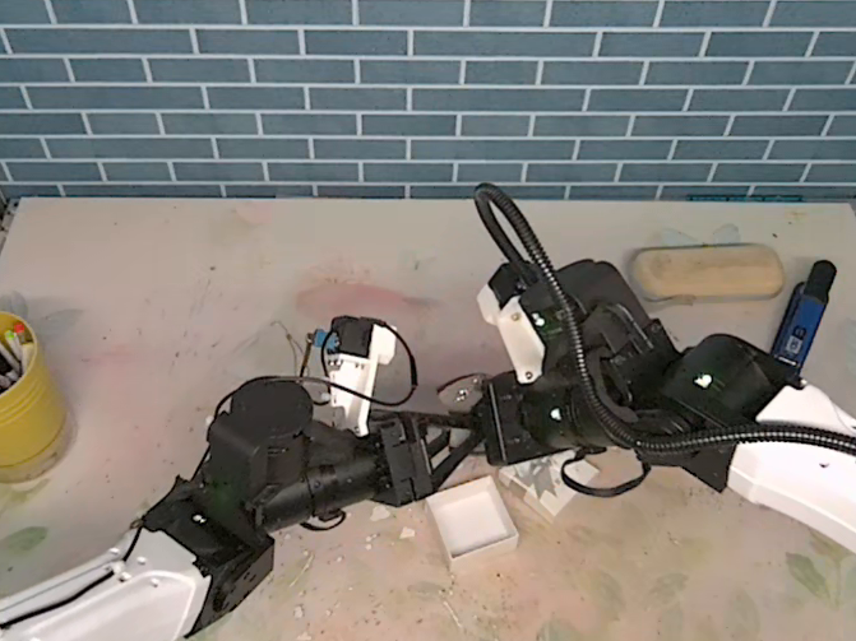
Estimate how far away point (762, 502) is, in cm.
54.1
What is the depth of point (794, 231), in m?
1.23
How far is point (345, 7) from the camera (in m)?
1.05
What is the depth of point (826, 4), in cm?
104.5
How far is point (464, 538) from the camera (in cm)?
93.3
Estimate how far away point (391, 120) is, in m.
1.17
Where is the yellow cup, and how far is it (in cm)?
(19, 432), 89.5 cm
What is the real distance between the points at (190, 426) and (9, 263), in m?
0.36
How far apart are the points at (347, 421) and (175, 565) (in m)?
0.18
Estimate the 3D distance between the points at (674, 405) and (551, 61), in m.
0.65
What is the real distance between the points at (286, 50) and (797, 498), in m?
0.78
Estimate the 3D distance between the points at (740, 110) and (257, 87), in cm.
59.5
